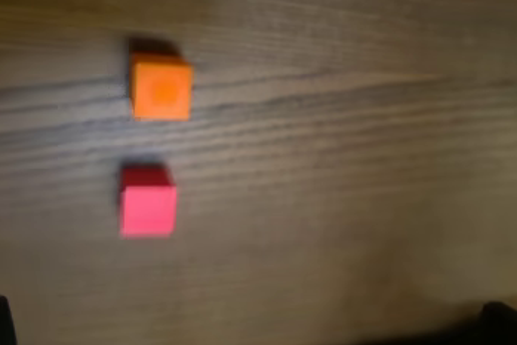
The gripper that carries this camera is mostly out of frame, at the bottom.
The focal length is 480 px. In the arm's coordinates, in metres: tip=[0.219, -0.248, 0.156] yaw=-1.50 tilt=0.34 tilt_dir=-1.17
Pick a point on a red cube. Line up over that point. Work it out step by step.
Red cube: at (150, 193)
Where the gripper would land: (148, 127)
Gap right in the picture ≈ 0.001 m
Gap up in the picture ≈ -0.033 m
Picture right, in the arm's axes = (cos(yaw), sin(yaw)) = (cos(-1.50), sin(-1.50)) = (0.071, -0.997)
Picture up, in the arm's axes = (-sin(yaw), cos(yaw)) = (0.997, 0.071)
Move = gap right * picture right + gap up * picture up = 0.001 * (0.071, -0.997) + (-0.033) * (0.997, 0.071) = (-0.033, -0.003) m
Target = tip + move = (0.219, -0.248) + (-0.033, -0.003) = (0.186, -0.251) m
Distance to move = sqrt((-0.033)^2 + (-0.003)^2) = 0.033 m
Lined up to begin with (within 0.02 m)? 0.033 >= 0.02, so no
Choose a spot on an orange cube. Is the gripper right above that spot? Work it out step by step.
Orange cube: at (163, 74)
Where the gripper would land: (148, 127)
Gap right in the picture ≈ 0.008 m
Gap up in the picture ≈ 0.025 m
Picture right, in the arm's axes = (cos(yaw), sin(yaw)) = (cos(-1.50), sin(-1.50)) = (0.071, -0.997)
Picture up, in the arm's axes = (-sin(yaw), cos(yaw)) = (0.997, 0.071)
Move = gap right * picture right + gap up * picture up = 0.008 * (0.071, -0.997) + 0.025 * (0.997, 0.071) = (0.025, -0.006) m
Target = tip + move = (0.219, -0.248) + (0.025, -0.006) = (0.244, -0.254) m
Distance to move = sqrt(0.025^2 + (-0.006)^2) = 0.026 m
Lined up (within 0.02 m)? 0.026 >= 0.02, so no
